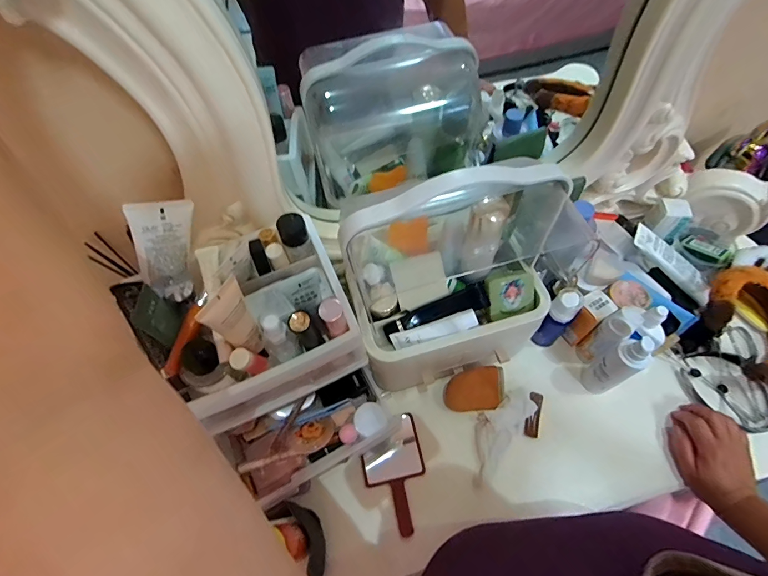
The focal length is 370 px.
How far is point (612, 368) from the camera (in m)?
0.51
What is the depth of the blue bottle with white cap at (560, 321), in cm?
57.2
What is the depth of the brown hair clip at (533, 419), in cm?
56.6
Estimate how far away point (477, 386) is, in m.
0.56
